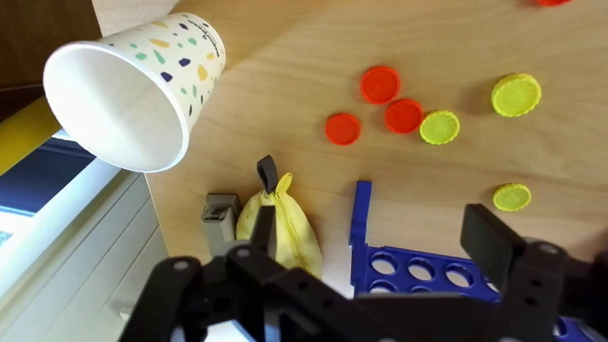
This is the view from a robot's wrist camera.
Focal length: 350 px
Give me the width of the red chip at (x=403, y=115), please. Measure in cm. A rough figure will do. 3 cm
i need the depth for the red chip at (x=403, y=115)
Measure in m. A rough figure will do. 0.30 m
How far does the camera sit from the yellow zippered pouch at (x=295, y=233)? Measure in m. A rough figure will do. 0.38 m
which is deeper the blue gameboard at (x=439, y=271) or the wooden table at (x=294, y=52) the blue gameboard
